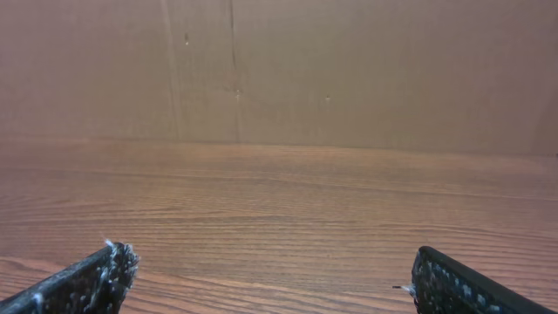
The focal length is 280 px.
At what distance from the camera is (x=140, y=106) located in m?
0.66

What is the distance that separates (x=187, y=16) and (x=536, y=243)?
26.45 inches

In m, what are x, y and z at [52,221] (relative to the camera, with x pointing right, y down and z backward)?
(-0.325, 0.095, -0.406)

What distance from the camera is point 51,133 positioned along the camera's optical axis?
0.72m

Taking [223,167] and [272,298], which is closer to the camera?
[272,298]

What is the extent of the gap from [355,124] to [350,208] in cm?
24.0

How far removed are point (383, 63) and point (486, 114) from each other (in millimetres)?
235

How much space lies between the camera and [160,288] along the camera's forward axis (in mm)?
302

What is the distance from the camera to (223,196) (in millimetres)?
457

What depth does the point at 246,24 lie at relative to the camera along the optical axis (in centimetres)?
55.6

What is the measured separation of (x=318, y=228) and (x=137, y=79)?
20.47 inches

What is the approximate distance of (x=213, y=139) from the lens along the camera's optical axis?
66.5 centimetres

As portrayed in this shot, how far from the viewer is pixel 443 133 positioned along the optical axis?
59.0cm

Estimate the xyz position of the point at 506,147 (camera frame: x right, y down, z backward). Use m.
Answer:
(0.479, -0.017, -0.585)

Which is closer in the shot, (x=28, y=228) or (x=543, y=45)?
(x=28, y=228)

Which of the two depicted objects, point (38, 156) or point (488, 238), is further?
point (38, 156)

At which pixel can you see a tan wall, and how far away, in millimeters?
[350, 71], 565 millimeters

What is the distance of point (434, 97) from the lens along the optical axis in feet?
1.85
